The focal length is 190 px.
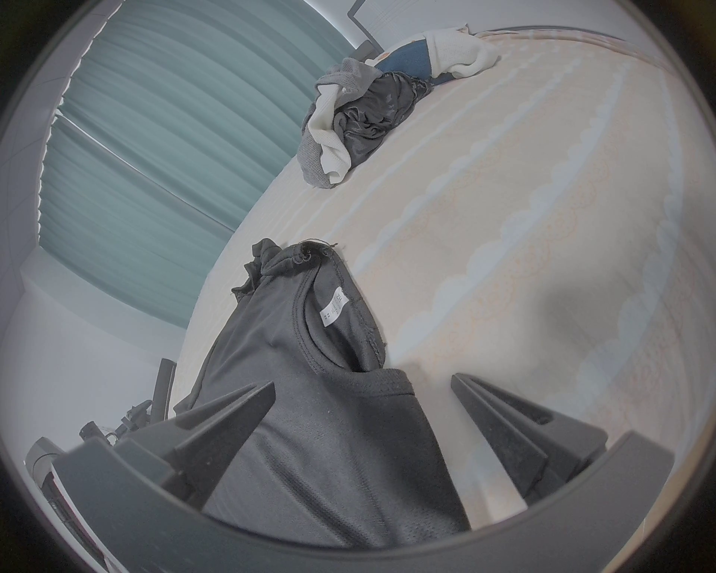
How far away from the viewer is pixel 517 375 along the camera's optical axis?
62mm

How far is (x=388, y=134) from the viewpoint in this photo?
0.254 meters

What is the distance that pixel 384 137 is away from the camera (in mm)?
259

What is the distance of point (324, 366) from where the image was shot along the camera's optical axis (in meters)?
0.121

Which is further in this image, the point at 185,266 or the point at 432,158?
the point at 185,266

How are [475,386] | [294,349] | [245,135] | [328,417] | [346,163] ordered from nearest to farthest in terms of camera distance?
[475,386]
[328,417]
[294,349]
[346,163]
[245,135]

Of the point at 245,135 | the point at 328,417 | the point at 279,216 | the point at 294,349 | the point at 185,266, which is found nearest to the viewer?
the point at 328,417

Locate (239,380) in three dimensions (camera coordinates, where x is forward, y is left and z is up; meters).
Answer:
(0.208, 0.151, -0.120)

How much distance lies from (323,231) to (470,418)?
0.743 ft

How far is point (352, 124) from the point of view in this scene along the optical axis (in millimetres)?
232

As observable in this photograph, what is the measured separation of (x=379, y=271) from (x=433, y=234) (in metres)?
0.047

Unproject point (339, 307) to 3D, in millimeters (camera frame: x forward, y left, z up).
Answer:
(152, 14, -17)

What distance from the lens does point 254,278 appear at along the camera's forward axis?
0.927 feet

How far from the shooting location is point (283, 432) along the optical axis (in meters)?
0.127

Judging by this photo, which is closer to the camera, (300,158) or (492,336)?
(492,336)

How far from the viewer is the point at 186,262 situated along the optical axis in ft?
4.873

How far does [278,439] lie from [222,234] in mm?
1831

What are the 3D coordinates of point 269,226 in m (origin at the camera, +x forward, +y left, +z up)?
(0.448, 0.222, 0.148)

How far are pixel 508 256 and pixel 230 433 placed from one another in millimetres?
149

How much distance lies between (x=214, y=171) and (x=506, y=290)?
1769mm

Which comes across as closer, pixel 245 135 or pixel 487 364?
pixel 487 364

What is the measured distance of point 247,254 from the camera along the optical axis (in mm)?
481

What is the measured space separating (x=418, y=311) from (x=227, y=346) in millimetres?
310
